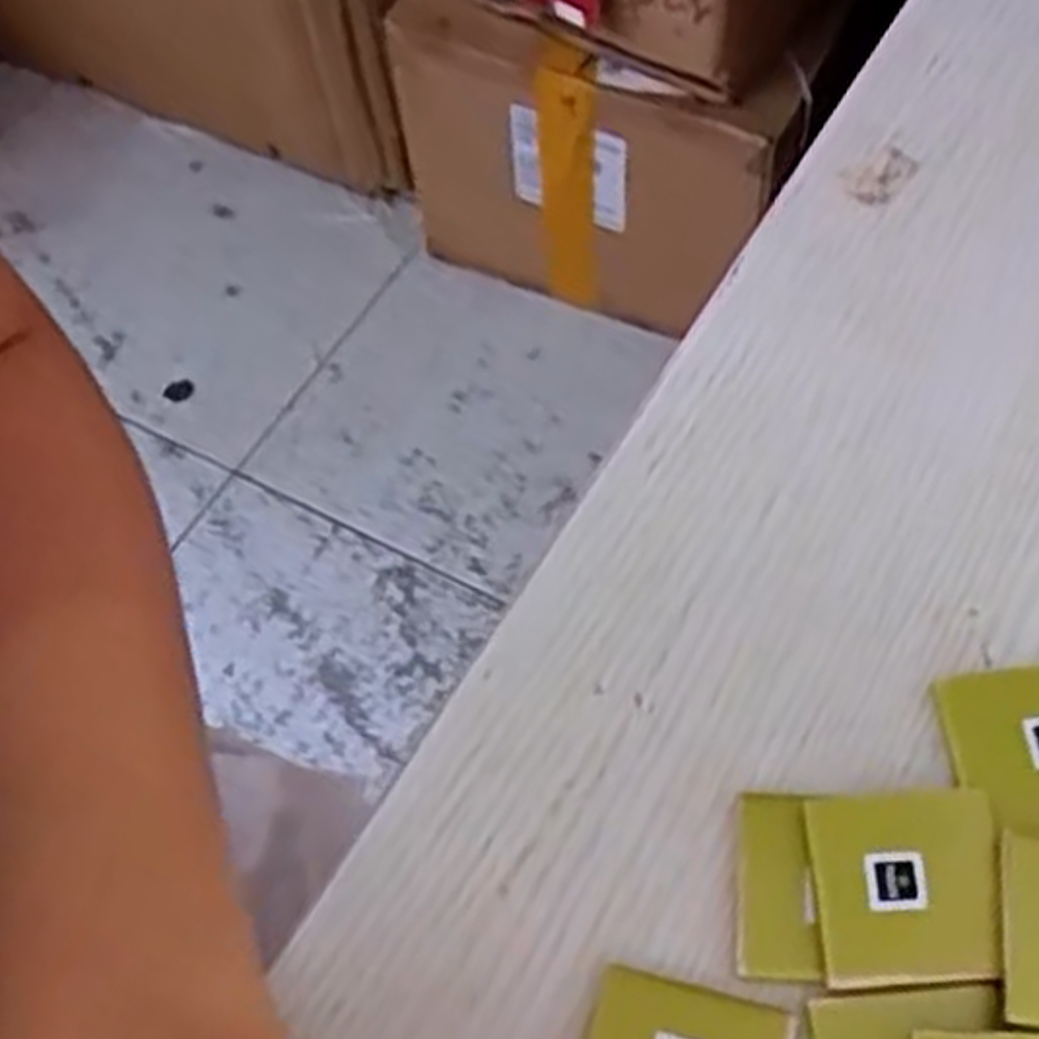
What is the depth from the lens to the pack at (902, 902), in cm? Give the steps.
Opposite edges: (901, 791), (901, 988)
Real size across the line of sight: about 3.7 cm
Size in the image = 988 - 791 = 197 px
Focal length: about 1380 px
Depth = focal length * real size / size in the image = 1380 * 3.7 / 197 = 25.9 cm
